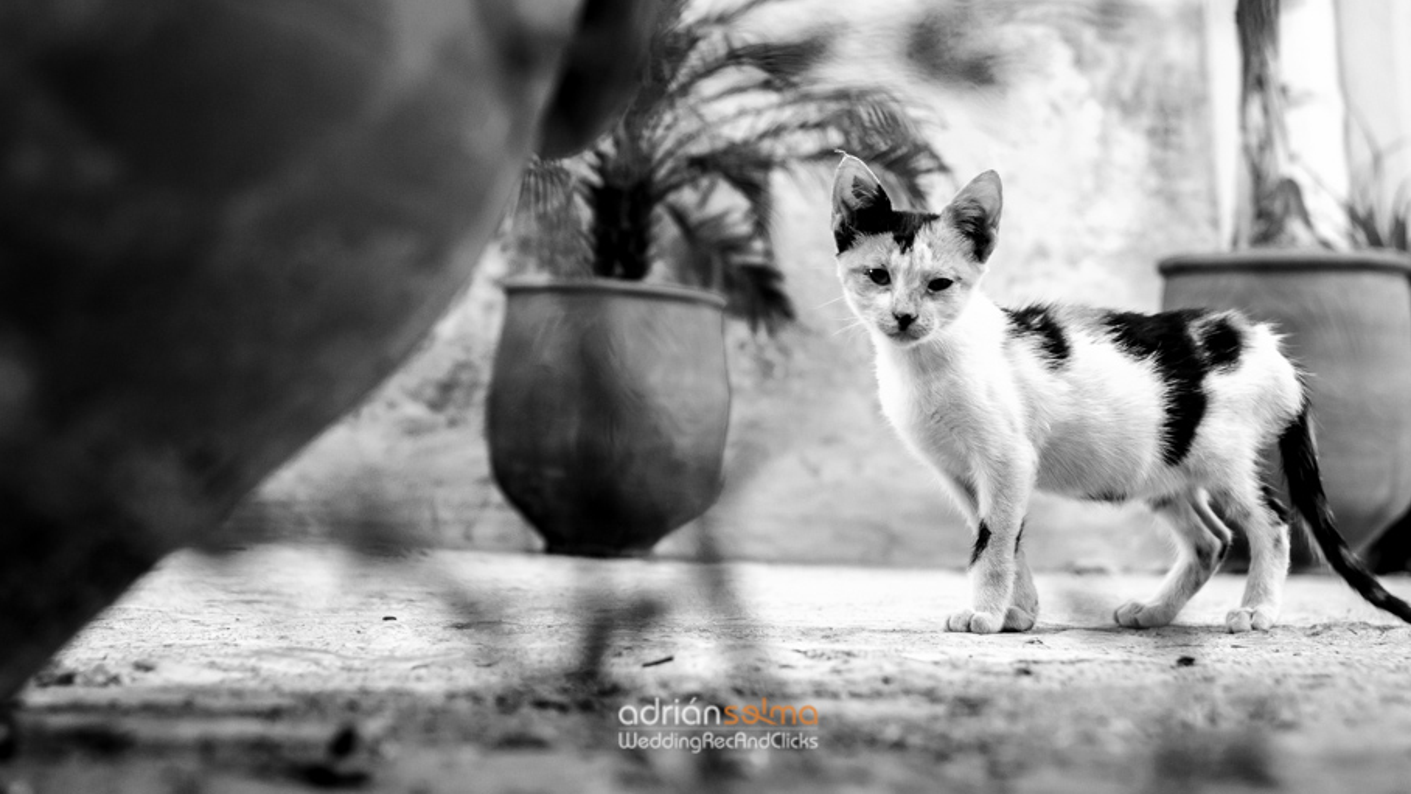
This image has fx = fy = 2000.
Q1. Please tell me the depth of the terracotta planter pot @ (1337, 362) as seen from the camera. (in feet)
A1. 9.2 ft.

